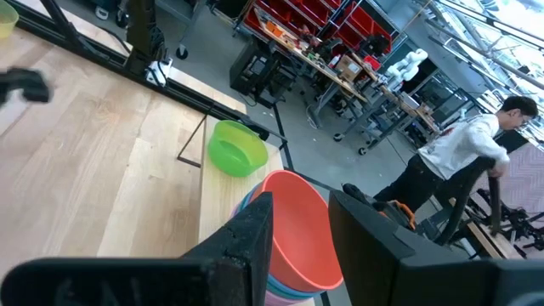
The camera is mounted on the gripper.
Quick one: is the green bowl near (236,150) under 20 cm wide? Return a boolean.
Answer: True
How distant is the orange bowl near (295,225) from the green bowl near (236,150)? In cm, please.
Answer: Straight line: 22.2 cm.
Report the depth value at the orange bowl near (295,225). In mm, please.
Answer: I'd say 364 mm.
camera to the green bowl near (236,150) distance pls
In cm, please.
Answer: Looks like 53.5 cm.
